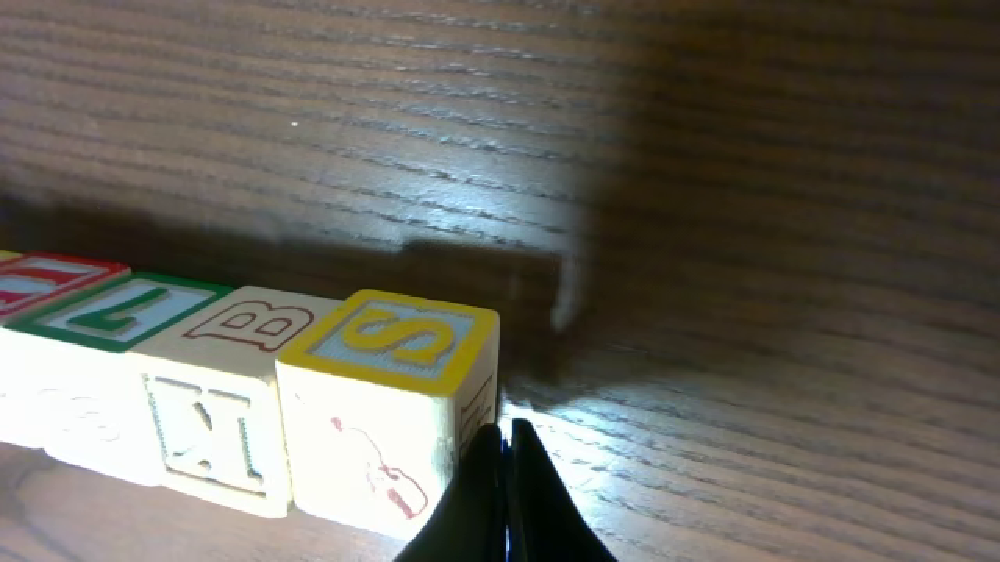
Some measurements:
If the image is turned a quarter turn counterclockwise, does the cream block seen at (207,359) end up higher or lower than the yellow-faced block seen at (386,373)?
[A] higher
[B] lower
[B] lower

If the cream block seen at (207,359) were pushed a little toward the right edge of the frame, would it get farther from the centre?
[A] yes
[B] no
[B] no

